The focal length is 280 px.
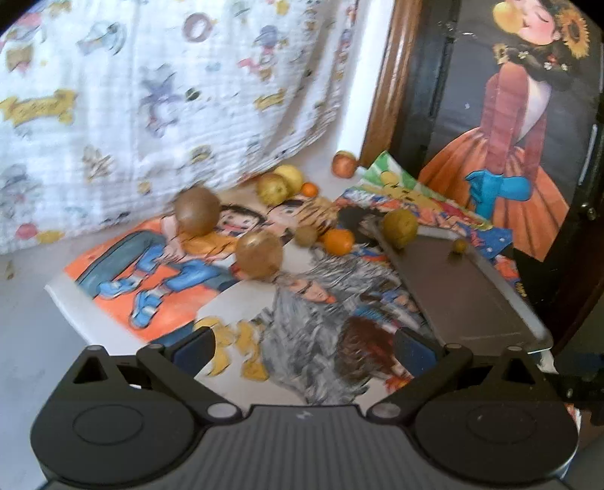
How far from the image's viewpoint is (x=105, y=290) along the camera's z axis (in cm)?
19.9

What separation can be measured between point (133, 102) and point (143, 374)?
234mm

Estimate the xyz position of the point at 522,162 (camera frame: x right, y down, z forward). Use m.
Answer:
(0.740, -0.336, 0.694)

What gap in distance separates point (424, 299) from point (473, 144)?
30.17 inches

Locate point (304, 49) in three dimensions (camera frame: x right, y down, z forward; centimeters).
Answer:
(-0.1, -33.3, 34.7)

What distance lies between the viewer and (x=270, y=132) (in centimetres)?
39.1

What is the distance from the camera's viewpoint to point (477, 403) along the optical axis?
0.054m

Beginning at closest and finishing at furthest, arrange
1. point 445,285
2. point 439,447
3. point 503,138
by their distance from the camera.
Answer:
point 439,447, point 445,285, point 503,138

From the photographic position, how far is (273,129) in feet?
1.296

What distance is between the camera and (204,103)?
0.258 meters

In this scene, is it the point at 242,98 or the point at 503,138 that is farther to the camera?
the point at 503,138

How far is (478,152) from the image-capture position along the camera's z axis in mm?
760

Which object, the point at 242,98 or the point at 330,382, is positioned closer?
the point at 330,382

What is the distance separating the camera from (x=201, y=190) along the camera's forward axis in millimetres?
305

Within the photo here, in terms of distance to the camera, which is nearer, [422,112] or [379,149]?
[379,149]

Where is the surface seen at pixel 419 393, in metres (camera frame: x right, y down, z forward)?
(0.031, 0.036, 0.065)

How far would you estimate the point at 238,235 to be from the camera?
0.340m

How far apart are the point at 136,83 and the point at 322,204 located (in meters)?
0.259

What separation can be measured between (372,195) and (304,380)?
18.26 inches

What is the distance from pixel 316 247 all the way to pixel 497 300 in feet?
0.879

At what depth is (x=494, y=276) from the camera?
36.5 cm

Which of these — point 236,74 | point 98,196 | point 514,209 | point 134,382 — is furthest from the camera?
point 514,209

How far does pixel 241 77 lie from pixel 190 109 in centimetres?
8.6
